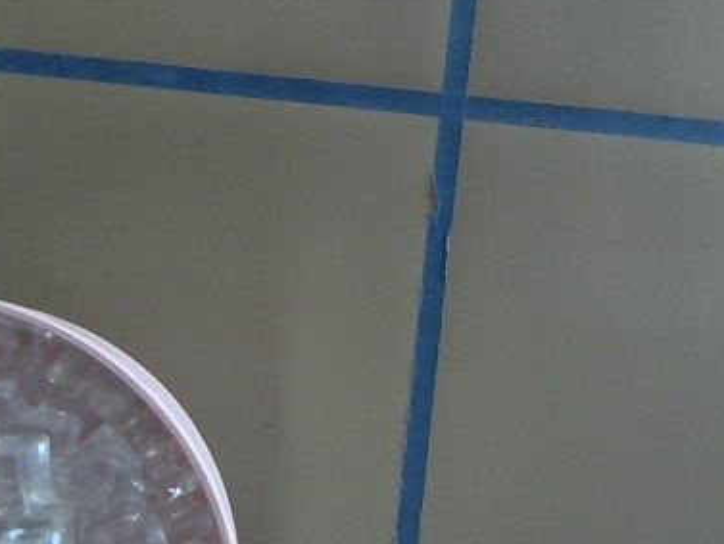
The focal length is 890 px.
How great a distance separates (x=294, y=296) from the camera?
14.65 inches

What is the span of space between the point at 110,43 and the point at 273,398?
16.3 centimetres

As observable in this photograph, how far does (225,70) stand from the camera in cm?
36.7

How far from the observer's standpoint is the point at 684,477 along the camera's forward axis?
37.3 centimetres

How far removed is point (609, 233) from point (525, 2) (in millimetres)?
102

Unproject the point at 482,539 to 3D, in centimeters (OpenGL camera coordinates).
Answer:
(5.0, -11.1, -37.6)

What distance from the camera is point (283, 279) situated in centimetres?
37.2

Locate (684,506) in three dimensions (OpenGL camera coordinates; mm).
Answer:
(134, -97, -373)

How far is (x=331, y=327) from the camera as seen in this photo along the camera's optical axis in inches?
14.66

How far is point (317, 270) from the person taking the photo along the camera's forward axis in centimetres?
37.1

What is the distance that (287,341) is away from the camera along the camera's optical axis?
1.225 feet

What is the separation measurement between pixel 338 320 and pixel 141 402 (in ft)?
0.30

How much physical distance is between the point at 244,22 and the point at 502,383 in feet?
0.61

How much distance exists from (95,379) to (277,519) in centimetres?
10.7

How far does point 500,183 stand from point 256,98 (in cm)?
10.8

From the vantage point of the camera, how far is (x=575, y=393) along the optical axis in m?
0.37

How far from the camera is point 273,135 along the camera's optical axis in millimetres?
368

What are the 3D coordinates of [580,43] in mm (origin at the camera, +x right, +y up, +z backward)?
(91, 95, -362)
